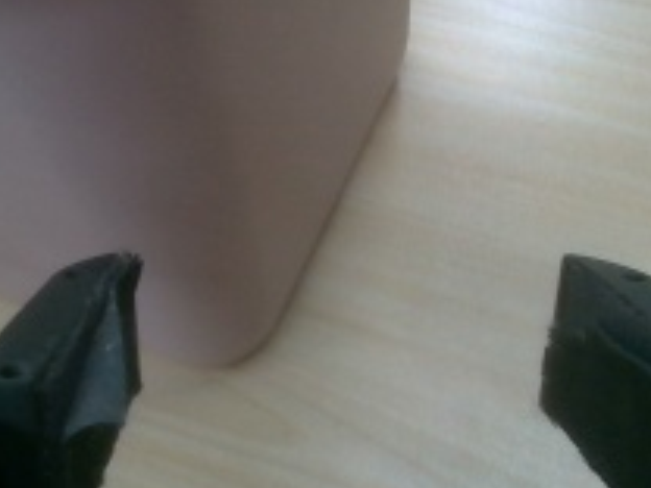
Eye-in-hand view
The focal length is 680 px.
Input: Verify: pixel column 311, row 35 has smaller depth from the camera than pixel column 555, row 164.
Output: Yes
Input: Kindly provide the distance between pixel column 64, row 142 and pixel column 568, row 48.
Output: Best guess: 18.5 cm.
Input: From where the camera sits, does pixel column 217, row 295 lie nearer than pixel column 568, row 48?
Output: Yes
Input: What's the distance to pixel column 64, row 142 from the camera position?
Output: Pixel column 64, row 142 sits about 11.1 cm away.
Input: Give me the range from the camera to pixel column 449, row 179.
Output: It's about 21.0 cm away.
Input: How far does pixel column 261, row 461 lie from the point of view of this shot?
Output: Pixel column 261, row 461 sits about 16.5 cm away.
